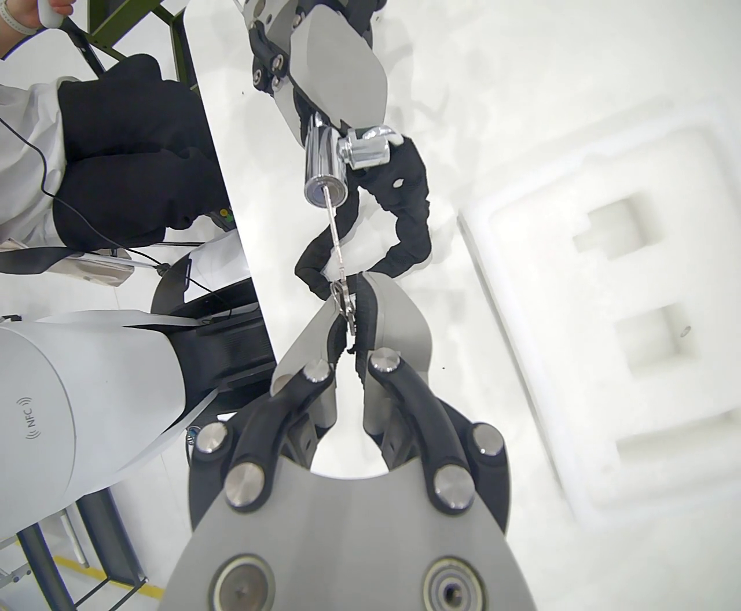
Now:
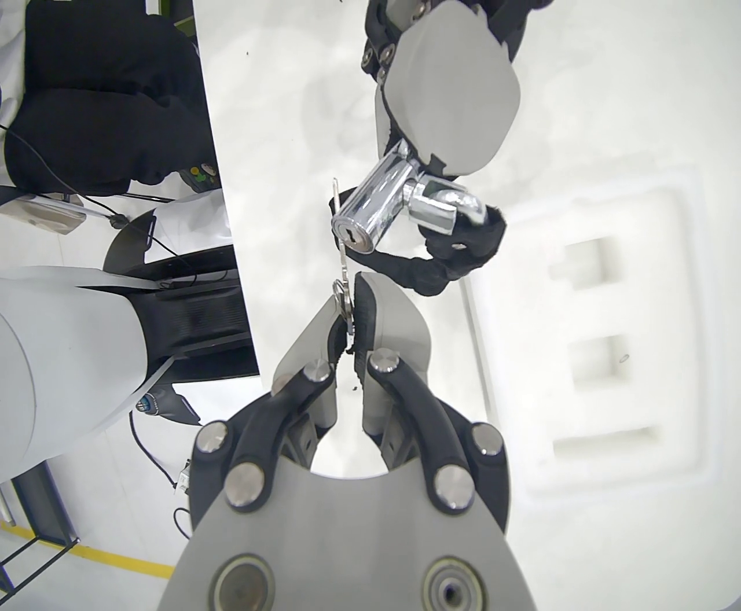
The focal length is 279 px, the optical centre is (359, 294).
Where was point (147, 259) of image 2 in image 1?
[186, 299]
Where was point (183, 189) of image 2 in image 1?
[216, 231]
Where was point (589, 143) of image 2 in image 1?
[595, 100]
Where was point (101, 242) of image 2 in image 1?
[148, 289]
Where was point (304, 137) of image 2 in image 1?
[302, 157]
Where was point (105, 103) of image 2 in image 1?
[133, 162]
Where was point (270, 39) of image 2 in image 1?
hidden
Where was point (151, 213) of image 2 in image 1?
[187, 256]
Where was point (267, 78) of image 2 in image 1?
[263, 111]
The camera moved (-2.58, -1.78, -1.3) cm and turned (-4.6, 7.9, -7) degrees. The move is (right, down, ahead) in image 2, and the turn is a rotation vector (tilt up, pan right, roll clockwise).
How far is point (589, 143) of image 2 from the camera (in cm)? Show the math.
In image 1: (595, 100)
Lens distortion: too large to triangulate
Depth by eye ≈ 24.7 cm
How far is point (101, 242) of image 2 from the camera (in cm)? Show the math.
In image 1: (148, 289)
Lens distortion: too large to triangulate
Depth by eye ≈ 116.2 cm
